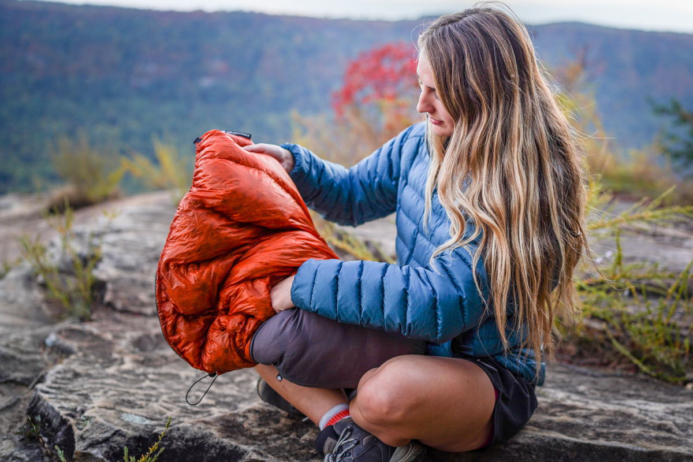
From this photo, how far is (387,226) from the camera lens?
361 cm

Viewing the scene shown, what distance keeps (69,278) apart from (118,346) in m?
0.96

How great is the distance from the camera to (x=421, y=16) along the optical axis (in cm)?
1269

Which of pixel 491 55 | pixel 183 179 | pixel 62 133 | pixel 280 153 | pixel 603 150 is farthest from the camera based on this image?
pixel 62 133

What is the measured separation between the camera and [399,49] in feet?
19.5

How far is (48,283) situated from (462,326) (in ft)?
8.52

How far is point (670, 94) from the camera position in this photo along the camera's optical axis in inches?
427

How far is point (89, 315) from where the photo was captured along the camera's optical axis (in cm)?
243

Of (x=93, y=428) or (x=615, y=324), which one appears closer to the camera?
(x=93, y=428)

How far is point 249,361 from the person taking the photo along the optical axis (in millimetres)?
1201

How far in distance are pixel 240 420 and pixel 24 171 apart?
10.7m

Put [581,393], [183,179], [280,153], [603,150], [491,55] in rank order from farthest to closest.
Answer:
[183,179], [603,150], [581,393], [280,153], [491,55]

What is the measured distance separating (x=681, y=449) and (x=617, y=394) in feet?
1.59

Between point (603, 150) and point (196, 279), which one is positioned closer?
point (196, 279)

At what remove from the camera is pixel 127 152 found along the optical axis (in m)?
11.0

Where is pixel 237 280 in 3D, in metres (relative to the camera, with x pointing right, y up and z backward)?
(-0.28, -0.13, -1.17)

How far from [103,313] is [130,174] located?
9999mm

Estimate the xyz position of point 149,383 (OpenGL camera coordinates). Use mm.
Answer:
(-788, -608, -1795)

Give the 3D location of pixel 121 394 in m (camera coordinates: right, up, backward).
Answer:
(-0.81, -0.59, -1.62)

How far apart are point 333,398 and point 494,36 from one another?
1.07 metres

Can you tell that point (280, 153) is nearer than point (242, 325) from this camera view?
No

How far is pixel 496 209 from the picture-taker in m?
1.10

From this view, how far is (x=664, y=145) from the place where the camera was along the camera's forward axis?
5418 millimetres
